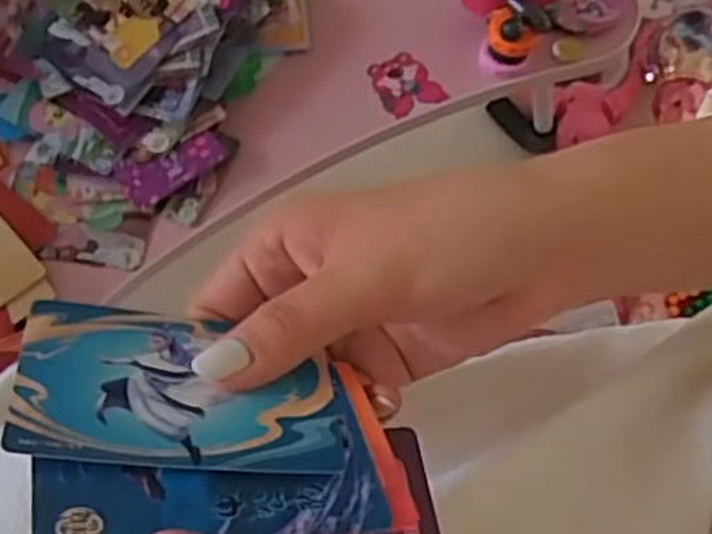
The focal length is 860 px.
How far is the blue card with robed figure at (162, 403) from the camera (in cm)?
23.1
